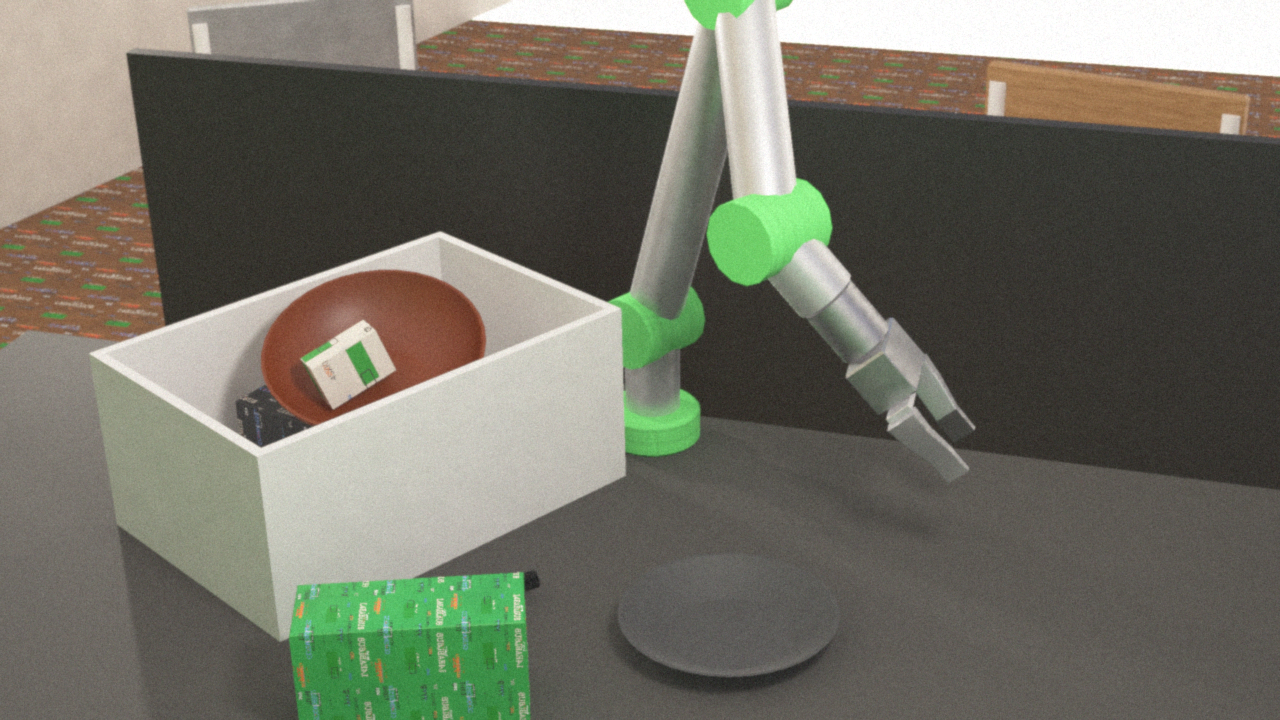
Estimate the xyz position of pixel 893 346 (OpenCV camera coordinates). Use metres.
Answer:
(0.203, -0.011, 1.521)

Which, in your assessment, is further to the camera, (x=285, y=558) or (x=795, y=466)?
(x=795, y=466)

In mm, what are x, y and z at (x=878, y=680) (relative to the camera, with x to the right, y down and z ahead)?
(184, 247, 1465)

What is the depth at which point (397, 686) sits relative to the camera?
139.8cm

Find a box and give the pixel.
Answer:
[412, 649]

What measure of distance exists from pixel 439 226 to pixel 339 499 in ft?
2.350

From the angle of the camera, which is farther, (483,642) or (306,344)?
(306,344)

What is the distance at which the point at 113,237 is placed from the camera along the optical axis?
477.0 centimetres

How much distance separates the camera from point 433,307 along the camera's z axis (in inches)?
67.60

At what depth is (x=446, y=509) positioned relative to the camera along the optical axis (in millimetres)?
1613

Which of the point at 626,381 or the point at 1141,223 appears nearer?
the point at 626,381

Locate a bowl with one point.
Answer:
[399, 316]

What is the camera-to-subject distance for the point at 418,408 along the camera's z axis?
1554 millimetres

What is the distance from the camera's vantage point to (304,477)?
4.899 ft

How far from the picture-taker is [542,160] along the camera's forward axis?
2.114m

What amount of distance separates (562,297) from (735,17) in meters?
0.333

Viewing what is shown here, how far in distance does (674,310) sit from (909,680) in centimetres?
43.8

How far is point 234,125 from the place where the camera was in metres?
2.216

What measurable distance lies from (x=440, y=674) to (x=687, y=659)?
0.675 ft
